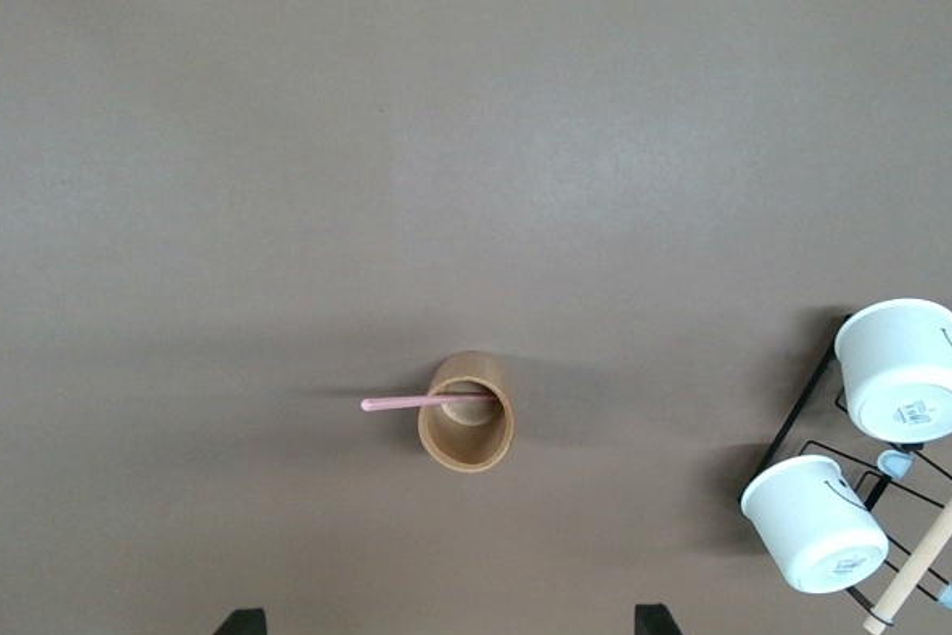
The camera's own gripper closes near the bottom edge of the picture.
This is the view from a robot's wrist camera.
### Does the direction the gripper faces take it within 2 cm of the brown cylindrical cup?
Nope

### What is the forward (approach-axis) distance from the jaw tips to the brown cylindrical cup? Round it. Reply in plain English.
In the gripper's forward direction, the gap from the tips to the brown cylindrical cup measures 41 cm.

